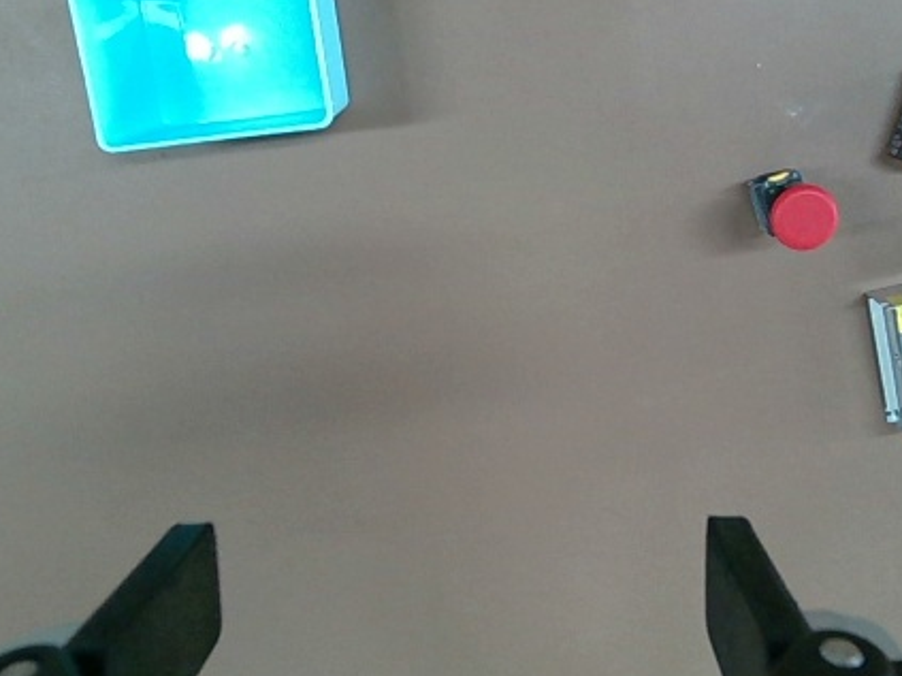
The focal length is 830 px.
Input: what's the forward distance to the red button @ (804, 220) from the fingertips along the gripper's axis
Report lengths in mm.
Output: ~316mm
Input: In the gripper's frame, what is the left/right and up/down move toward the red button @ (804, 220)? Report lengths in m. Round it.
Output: Right: 0.17m and up: 0.04m
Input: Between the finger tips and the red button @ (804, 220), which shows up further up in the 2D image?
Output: The red button @ (804, 220)
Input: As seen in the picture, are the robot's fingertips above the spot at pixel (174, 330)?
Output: No
